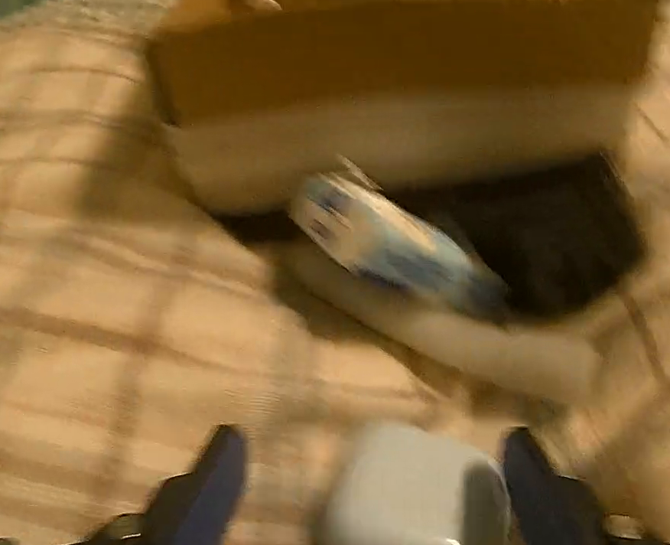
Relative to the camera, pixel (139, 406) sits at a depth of 11.6 cm.
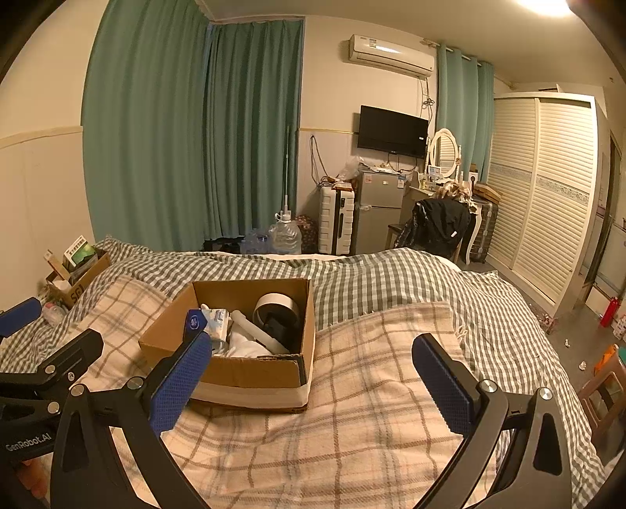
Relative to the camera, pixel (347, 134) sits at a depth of 209.6 cm.
